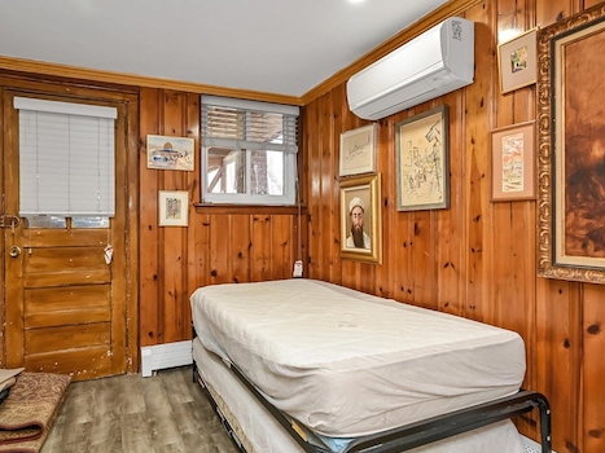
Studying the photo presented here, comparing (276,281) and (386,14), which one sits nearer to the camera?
(386,14)

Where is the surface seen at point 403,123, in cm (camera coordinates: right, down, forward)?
(62, -64, 244)

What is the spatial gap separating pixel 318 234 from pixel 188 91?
1649 millimetres

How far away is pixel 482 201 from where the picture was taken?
1969mm

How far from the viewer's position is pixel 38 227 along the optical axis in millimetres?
2811

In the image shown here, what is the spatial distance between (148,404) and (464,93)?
270 cm

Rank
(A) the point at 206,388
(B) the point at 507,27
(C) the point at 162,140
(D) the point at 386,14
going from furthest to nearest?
(C) the point at 162,140, (A) the point at 206,388, (D) the point at 386,14, (B) the point at 507,27

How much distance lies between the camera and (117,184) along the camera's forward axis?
3038mm

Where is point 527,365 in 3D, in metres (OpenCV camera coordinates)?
(0.99, 0.61, 1.76)

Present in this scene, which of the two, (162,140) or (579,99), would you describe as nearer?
(579,99)

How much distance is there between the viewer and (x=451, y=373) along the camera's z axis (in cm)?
145

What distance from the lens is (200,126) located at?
3.30 m

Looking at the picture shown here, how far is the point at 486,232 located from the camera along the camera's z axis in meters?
1.95

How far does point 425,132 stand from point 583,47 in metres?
0.85

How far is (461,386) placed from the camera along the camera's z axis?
1466 millimetres

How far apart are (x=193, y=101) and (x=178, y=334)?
196 cm

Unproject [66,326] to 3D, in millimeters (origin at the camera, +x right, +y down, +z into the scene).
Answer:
(-1787, 759, 2906)

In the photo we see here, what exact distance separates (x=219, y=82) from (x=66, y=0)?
1.34 meters

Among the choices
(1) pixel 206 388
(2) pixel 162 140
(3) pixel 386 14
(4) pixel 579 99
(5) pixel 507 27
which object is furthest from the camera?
(2) pixel 162 140

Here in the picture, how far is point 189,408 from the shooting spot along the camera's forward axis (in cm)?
253

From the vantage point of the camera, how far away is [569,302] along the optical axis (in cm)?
162

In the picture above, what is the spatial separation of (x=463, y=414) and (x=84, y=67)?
3.19 m

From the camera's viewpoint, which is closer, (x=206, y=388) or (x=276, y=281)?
(x=206, y=388)
